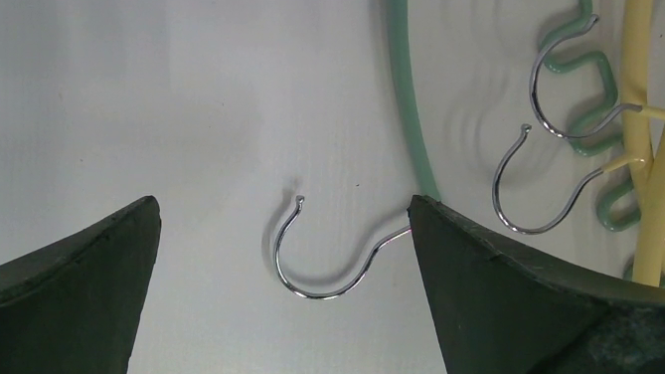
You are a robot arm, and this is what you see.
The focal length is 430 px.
How far must the end effector move forward until its tips are level with the yellow bar seen at (657, 206)?
A) 1.6 cm
B) 3.2 cm
-> B) 3.2 cm
Tell me the distance from the viewpoint to the metal hook seen at (297, 291).
A) 21.4 cm
B) 11.4 cm
C) 40.1 cm
D) 75.4 cm
-> A) 21.4 cm
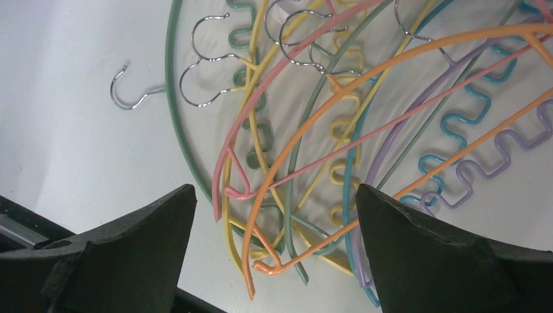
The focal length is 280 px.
How far must the end effector move forward until its tips are level with the metal hook seen at (123, 105)?
A) 19.7 cm
B) 39.8 cm
C) 80.4 cm
D) 9.7 cm
-> A) 19.7 cm
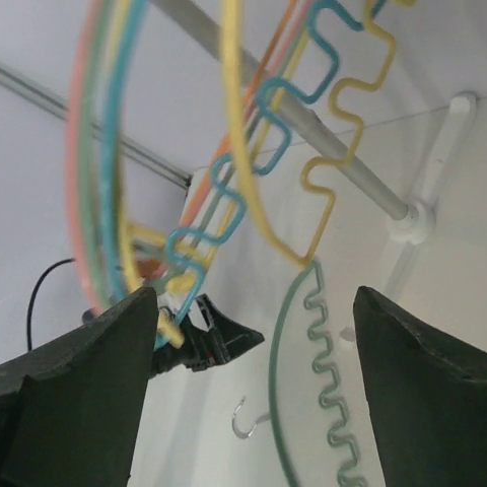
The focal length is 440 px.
How far must the end effector move forward until its tips are level with the rack pole seen at (199, 25)?
A) 23.2 cm
B) 44.4 cm
-> A) 23.2 cm
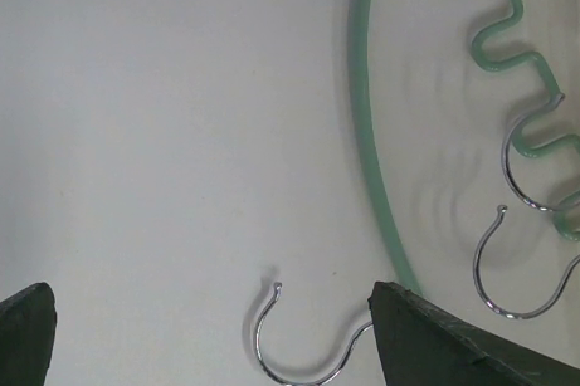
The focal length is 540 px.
How far must the end effector move forward until its tips are level with the metal hook seen at (288, 384)?
A) 3.1 cm
B) 6.0 cm
-> A) 3.1 cm
